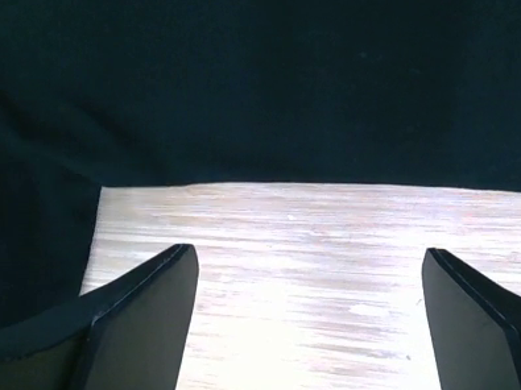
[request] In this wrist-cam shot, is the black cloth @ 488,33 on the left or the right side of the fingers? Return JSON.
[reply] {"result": "right"}
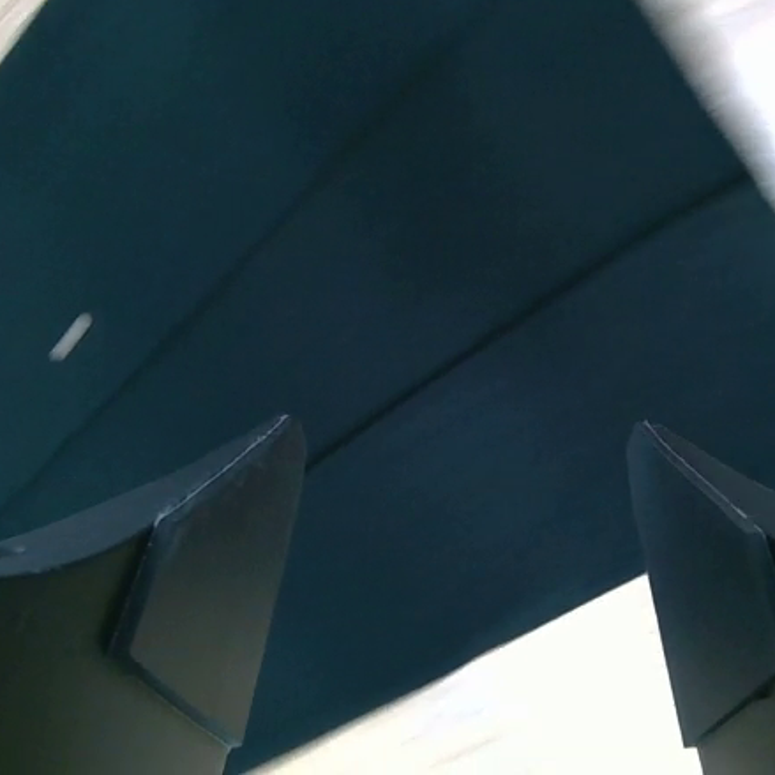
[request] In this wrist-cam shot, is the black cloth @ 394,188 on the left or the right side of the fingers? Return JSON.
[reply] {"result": "left"}
